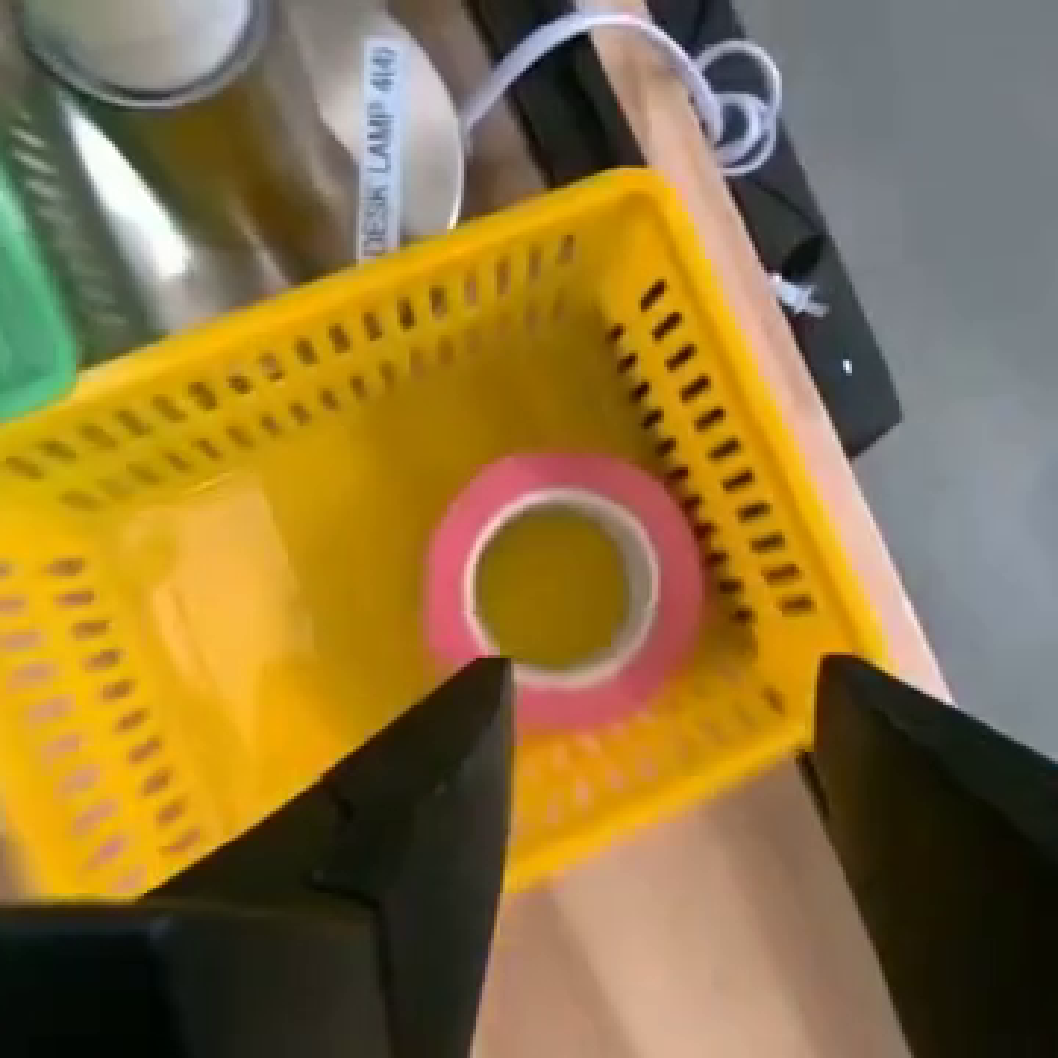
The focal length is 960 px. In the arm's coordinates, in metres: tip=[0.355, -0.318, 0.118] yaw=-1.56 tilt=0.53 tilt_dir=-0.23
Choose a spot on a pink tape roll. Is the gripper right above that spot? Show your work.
Pink tape roll: pixel (586, 695)
Where the gripper would land: (583, 686)
Gap right in the picture: about 0.001 m
Gap up in the picture: about -0.002 m
Picture right, in the arm's axes = (cos(yaw), sin(yaw)) = (cos(-1.56), sin(-1.56)) = (0.011, -1.000)
Picture up, in the arm's axes = (-sin(yaw), cos(yaw)) = (1.000, 0.011)
Move = gap right * picture right + gap up * picture up = 0.001 * (0.011, -1.000) + (-0.002) * (1.000, 0.011) = (-0.002, -0.001) m
Goal = tip + move = (0.355, -0.318) + (-0.002, -0.001) = (0.353, -0.319) m
Length of the move = sqrt((-0.002)^2 + (-0.001)^2) = 0.002 m
Lined up (within 0.02 m)? 0.002 < 0.02, so yes
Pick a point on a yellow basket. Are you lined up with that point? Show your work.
Yellow basket: pixel (154, 548)
Where the gripper would land: (583, 686)
Gap right in the picture: about -0.094 m
Gap up in the picture: about 0.030 m
Picture right, in the arm's axes = (cos(yaw), sin(yaw)) = (cos(-1.56), sin(-1.56)) = (0.011, -1.000)
Picture up, in the arm's axes = (-sin(yaw), cos(yaw)) = (1.000, 0.011)
Move = gap right * picture right + gap up * picture up = -0.094 * (0.011, -1.000) + 0.030 * (1.000, 0.011) = (0.029, 0.094) m
Goal = tip + move = (0.355, -0.318) + (0.029, 0.094) = (0.384, -0.224) m
Length of the move = sqrt(0.029^2 + 0.094^2) = 0.098 m
Lined up (within 0.02 m)? 0.098 >= 0.02, so no
